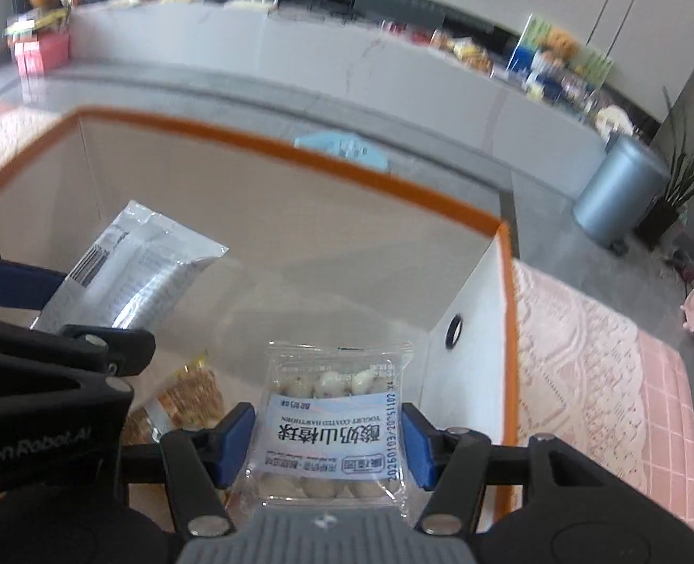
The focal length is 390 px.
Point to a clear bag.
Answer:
(335, 427)

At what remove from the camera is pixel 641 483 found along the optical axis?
246 mm

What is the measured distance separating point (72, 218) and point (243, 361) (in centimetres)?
17.8

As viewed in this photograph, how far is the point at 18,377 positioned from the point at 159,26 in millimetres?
1794

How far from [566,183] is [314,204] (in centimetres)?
148.7

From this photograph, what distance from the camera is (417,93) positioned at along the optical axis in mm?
1326

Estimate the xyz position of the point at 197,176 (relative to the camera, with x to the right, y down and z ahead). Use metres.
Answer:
(-0.092, -0.067, 0.228)

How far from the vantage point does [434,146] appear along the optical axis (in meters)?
1.354

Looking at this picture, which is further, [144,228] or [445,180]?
[445,180]

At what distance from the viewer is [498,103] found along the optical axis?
4.107 feet

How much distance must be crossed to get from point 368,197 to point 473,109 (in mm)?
1317

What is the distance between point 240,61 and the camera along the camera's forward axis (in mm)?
1374

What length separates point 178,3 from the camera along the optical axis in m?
1.204

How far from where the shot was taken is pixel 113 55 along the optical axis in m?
1.394

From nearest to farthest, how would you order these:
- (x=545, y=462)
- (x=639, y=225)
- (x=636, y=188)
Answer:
(x=545, y=462), (x=636, y=188), (x=639, y=225)

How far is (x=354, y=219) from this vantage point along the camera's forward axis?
0.745 feet

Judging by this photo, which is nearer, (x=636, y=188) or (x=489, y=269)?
(x=489, y=269)

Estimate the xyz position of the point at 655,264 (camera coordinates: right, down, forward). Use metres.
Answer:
(1.339, -0.110, 1.330)
